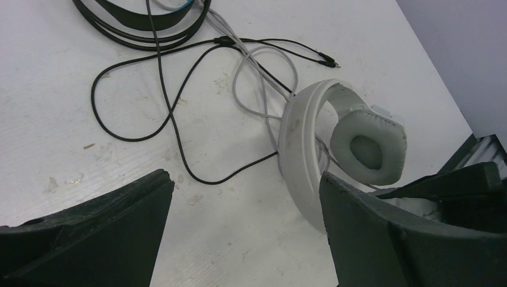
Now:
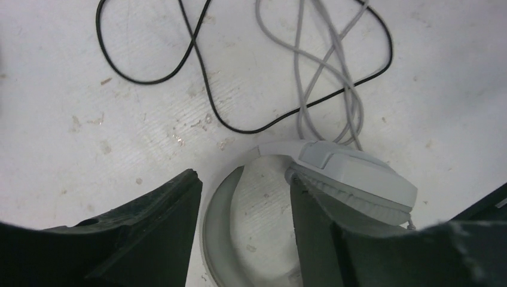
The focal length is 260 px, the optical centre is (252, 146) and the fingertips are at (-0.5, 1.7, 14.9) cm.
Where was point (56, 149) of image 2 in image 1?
[25, 210]
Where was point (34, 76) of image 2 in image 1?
[14, 140]
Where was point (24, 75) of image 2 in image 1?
[3, 138]
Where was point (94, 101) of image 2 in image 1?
[75, 164]
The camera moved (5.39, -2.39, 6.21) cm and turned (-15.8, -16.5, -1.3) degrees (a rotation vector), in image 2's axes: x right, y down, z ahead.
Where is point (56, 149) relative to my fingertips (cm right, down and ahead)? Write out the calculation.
Same point in image 1: (25, 210)
Lens distortion: small
Without the rotation = (25, 210) rotated by (15.8, 16.5, 1.3) degrees = (136, 129)
Disparity in x = 136 - 56 = 80 px
Pixels from centre = 136 - 252 = -116 px
Depth = (focal length · move right - pixels from centre · move ahead) / disparity = (260 · 5.39 - (-116) · 6.21) / 80 = (1401.4 - (-720.36)) / 80 = 2121.76 / 80 = 26.5 cm
Right of the camera ≈ -20.3 cm
Down from the camera ≈ 0.3 cm
From the fingertips = (right, down, depth) - fingertips = (-20.3, 0.3, 26.5) - (-0.5, 1.7, 14.9) = (-19.8, -1.4, 11.6) cm
Would the fingertips close on that exact spot? no
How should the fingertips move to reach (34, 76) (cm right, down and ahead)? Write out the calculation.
Same point in image 1: (14, 140)
Lens distortion: small
Without the rotation = (14, 140) rotated by (15.8, 16.5, 1.3) degrees = (120, 70)
Disparity in x = 120 - 34 = 86 px
Pixels from centre = 120 - 252 = -132 px
Depth = (focal length · move right - pixels from centre · move ahead) / disparity = (260 · 5.39 - (-132) · 6.21) / 86 = (1401.4 - (-819.72)) / 86 = 2221.12 / 86 = 25.8 cm
Right of the camera ≈ -22.0 cm
Down from the camera ≈ -7.1 cm
From the fingertips = (right, down, depth) - fingertips = (-22.0, -7.1, 25.8) - (-0.5, 1.7, 14.9) = (-21.5, -8.8, 10.9) cm
Would the fingertips close on that exact spot? no
